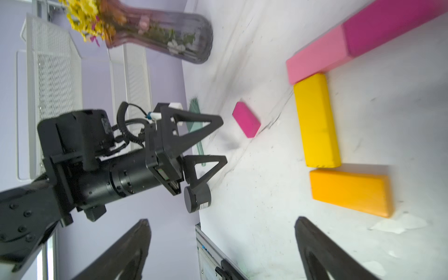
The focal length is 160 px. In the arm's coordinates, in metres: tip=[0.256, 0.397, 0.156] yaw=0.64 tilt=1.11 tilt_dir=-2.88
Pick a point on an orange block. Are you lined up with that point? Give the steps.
Orange block: at (351, 191)
Spot straight below the gripper: (335, 185)
Error right in the picture ≈ 0.014 m
Error up in the picture ≈ 0.000 m
Picture right, in the arm's axes = (cos(yaw), sin(yaw)) = (cos(0.64), sin(0.64)) = (0.802, 0.597)
Picture up, in the arm's axes = (-sin(yaw), cos(yaw)) = (-0.597, 0.802)
Move = error right * picture right + error up * picture up = 0.014 * (0.802, 0.597) + 0.000 * (-0.597, 0.802) = (0.011, 0.008) m
New position = tip + move = (0.256, 0.397) + (0.011, 0.008) = (0.267, 0.405) m
Length of the move = sqrt(0.011^2 + 0.008^2) = 0.014 m
Lined up (within 0.02 m)? 0.014 < 0.02, so yes
